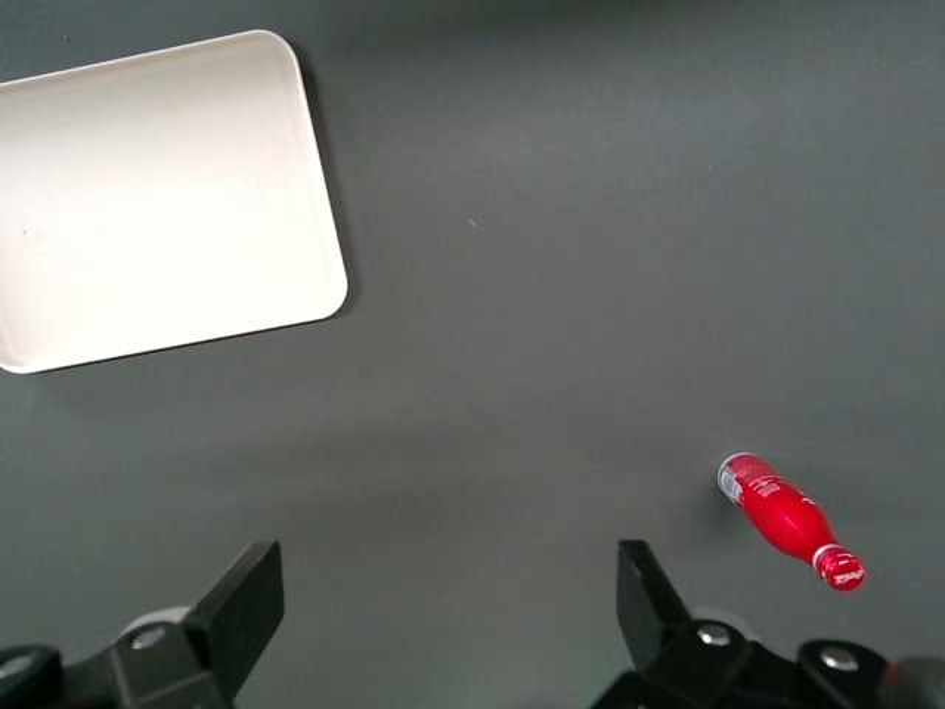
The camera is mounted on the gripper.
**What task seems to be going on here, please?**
Possibly a robot pick-and-place task

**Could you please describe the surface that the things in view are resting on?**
They are resting on a plain, dark grey surface.

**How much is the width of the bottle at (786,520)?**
5.1 centimetres

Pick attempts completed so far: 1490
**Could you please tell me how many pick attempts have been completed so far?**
So far, 1490 pick attempts have been completed.

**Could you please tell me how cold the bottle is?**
I'm sorry, but I can't tell its temperature from a photo.

